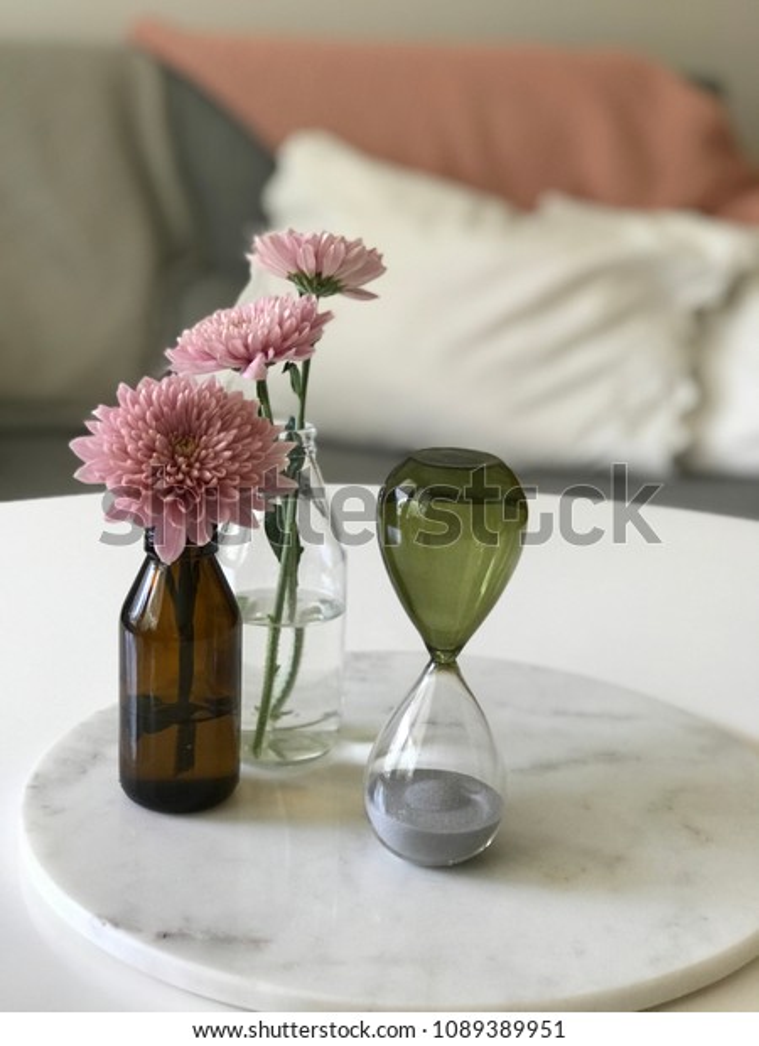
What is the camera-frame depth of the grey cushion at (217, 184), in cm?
192.3
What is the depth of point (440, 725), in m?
0.667
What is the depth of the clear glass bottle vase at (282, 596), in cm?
75.6
